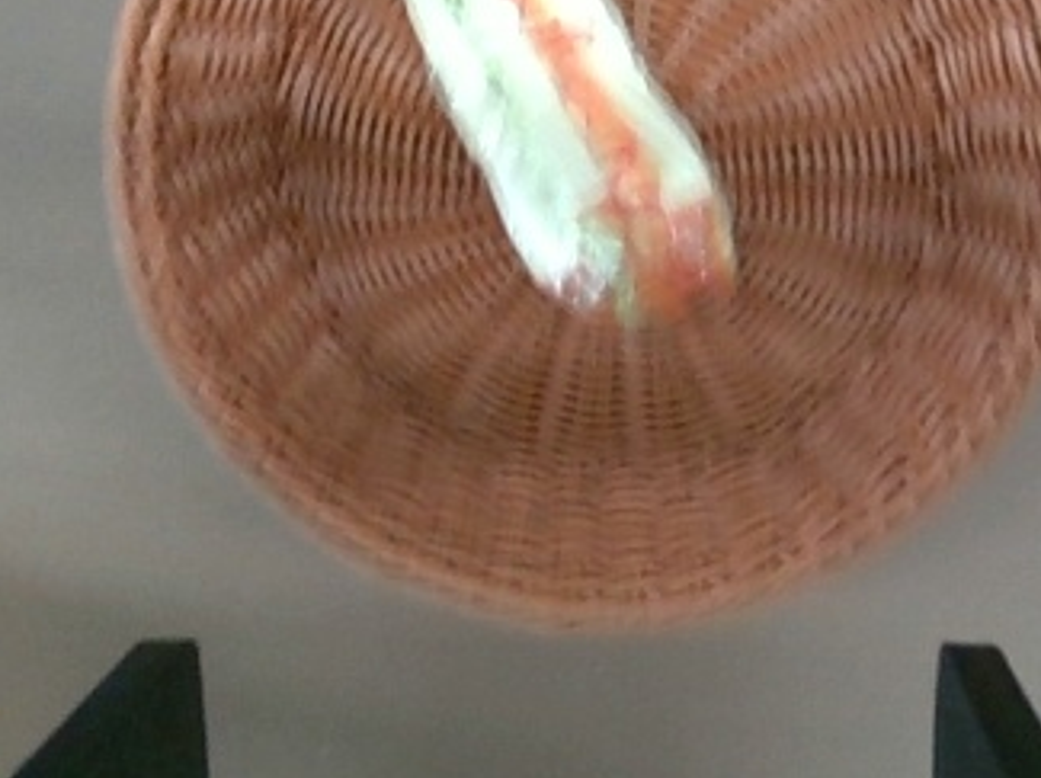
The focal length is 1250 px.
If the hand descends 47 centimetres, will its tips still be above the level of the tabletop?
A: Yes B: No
B
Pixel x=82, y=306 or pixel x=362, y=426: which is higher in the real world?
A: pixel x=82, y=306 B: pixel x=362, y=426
B
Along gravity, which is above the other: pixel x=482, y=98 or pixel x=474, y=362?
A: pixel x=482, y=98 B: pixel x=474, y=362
A
